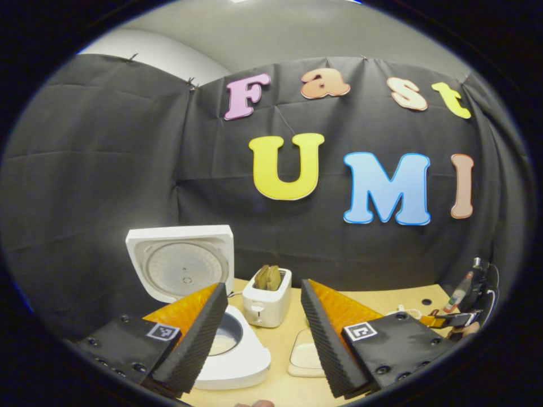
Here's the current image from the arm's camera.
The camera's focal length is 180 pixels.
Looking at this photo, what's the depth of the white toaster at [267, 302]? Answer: It's 49.6 cm away.
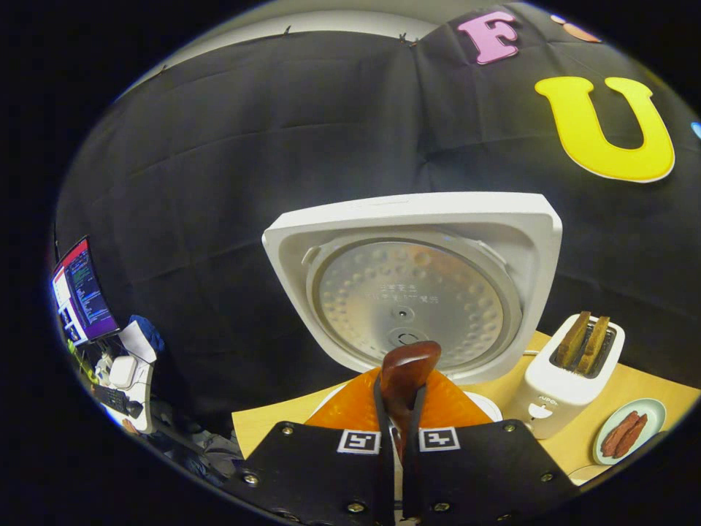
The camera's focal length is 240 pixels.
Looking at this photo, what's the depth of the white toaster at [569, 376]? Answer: It's 15.3 cm away.
